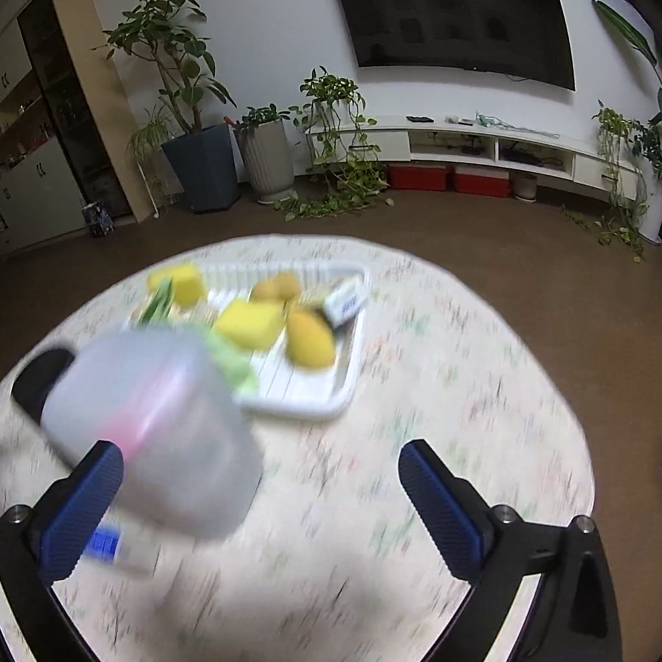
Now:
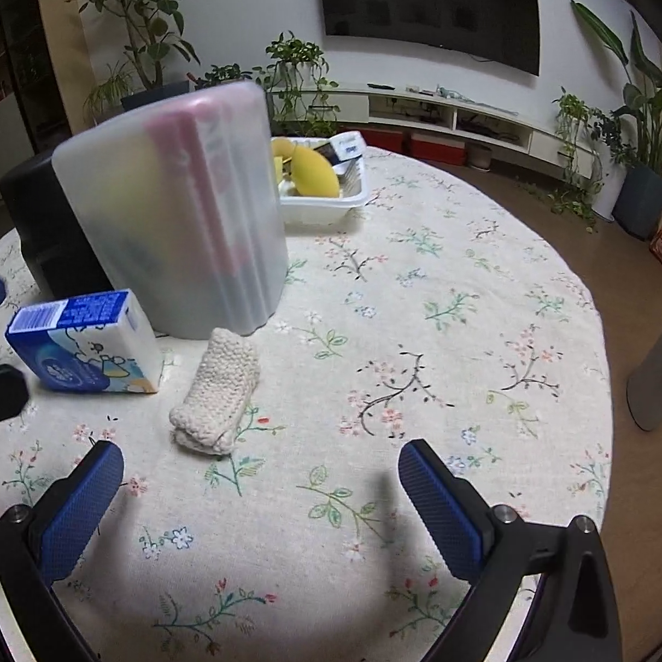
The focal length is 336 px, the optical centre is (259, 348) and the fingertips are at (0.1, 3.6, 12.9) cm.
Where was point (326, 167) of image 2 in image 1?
[320, 335]
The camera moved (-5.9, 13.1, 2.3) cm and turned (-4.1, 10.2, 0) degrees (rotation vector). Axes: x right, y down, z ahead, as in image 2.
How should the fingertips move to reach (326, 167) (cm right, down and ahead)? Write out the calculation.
In image 1: (320, 335)
Lens distortion: too large to triangulate
Depth by eye ≈ 26.4 cm
Right of the camera ≈ 5.9 cm
Down from the camera ≈ -16.1 cm
Offset = (right, down, depth) - fingertips = (5.9, -16.1, 26.4) - (0.1, 3.6, 12.9) = (5.8, -19.7, 13.5) cm
Between the fingers? no
